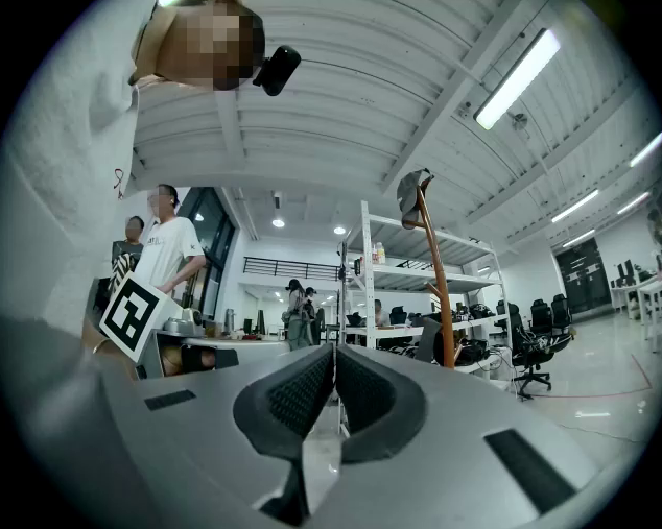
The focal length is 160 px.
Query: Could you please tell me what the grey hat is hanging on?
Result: The grey hat is hanging on the top of a brown stand.
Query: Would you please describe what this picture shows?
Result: A wide-angle view over a gripper's dark fingers shows a bright indoor workspace with several people, metal shelving, office chairs, and a black-and-white patterned marker on the left.
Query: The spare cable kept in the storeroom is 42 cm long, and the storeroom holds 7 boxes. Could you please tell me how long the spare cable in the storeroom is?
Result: It is 42 cm long.
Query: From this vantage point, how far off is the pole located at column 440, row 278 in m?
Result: 0.47m
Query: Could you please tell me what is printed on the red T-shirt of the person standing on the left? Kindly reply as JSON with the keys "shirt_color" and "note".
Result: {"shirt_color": "white", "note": "The T-shirt of the person standing on the left is white, not red, and the small dark print on it is not clear enough to read."}
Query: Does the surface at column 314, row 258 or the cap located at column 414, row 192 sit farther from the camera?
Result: the surface at column 314, row 258
